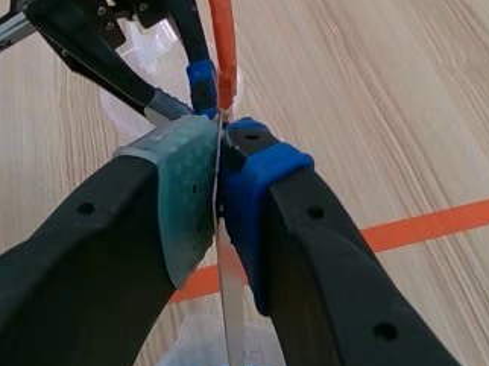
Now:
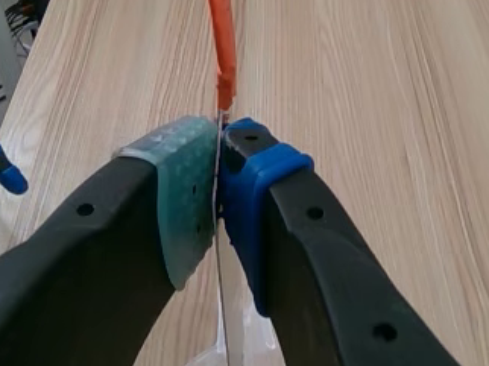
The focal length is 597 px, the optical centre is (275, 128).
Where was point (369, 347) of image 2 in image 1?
on the gripper
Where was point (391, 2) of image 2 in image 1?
out of view
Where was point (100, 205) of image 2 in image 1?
on the gripper
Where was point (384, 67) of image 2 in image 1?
out of view
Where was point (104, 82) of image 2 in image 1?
out of view
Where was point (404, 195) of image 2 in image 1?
out of view
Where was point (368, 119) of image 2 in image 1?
out of view
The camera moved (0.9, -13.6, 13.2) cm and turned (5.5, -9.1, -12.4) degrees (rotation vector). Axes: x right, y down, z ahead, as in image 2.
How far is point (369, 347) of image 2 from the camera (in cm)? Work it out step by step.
Same point in image 1: it moves with the camera, so can't triangulate
Estimated depth ≈ 6.4 cm
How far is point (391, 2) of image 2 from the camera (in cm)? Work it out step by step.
Same point in image 1: out of view, so can't triangulate
Estimated depth ≈ 66.5 cm
